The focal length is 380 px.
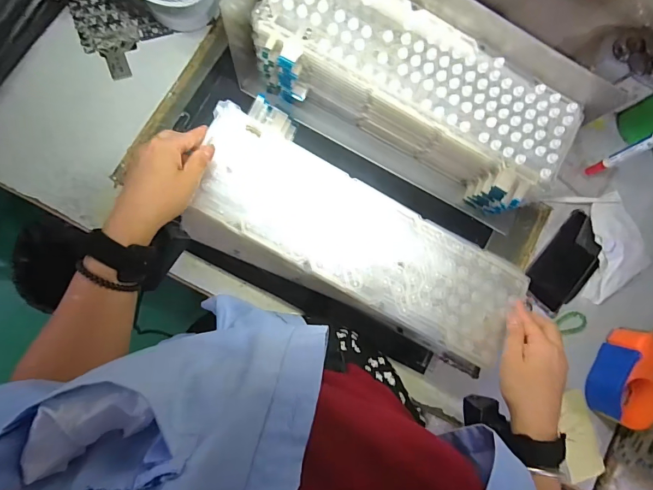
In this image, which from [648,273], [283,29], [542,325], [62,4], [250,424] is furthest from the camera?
[648,273]

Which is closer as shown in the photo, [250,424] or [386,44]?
[250,424]

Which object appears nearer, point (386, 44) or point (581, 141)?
point (386, 44)

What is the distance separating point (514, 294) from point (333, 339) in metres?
0.236

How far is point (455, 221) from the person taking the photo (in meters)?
0.627

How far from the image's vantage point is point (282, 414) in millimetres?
228

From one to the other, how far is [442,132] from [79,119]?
49.8cm

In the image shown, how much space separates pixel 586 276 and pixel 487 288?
259 millimetres

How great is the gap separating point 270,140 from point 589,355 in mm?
592

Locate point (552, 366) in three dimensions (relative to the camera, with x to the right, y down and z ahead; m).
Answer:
(0.233, 0.124, 0.382)

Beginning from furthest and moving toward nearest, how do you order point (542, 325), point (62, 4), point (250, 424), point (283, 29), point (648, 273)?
1. point (648, 273)
2. point (62, 4)
3. point (283, 29)
4. point (542, 325)
5. point (250, 424)

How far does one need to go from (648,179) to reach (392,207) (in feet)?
1.635

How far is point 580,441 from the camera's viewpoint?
57.9 cm

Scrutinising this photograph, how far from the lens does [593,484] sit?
0.573 meters

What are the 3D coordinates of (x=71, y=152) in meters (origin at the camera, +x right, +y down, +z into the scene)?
(-0.352, -0.129, 0.552)

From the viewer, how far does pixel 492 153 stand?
1.608 ft

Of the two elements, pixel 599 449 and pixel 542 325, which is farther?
pixel 599 449

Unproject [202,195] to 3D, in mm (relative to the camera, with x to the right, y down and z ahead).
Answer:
(-139, -56, 445)

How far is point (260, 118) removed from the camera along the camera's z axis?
45.6 cm

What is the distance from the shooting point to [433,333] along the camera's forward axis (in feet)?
1.505

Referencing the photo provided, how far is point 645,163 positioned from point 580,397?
1.332ft

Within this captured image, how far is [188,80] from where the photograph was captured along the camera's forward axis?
0.578 metres

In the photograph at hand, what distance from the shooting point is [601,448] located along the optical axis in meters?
0.580
